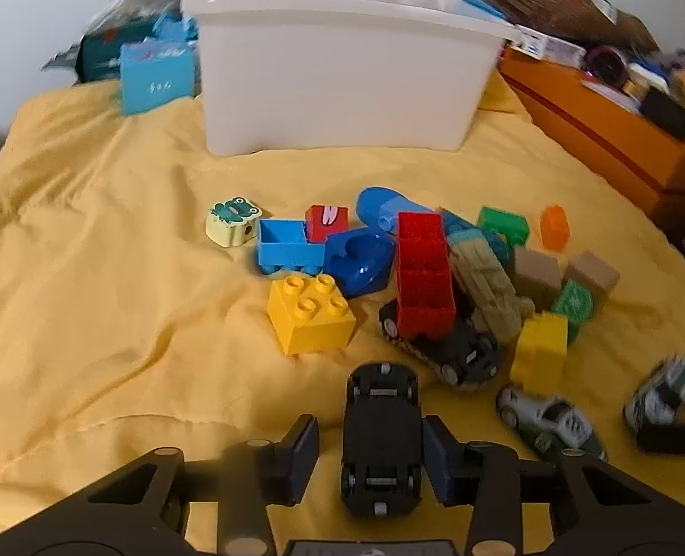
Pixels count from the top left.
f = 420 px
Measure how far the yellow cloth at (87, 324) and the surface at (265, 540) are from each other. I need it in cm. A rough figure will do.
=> 17
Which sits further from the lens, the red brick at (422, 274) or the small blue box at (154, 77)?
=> small blue box
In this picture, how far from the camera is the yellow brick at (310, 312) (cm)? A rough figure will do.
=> 18
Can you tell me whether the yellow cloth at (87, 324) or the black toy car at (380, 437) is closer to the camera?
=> black toy car
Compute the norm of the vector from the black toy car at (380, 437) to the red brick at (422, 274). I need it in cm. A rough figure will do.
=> 8
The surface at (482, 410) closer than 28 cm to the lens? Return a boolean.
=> True
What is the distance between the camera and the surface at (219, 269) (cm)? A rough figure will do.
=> 21
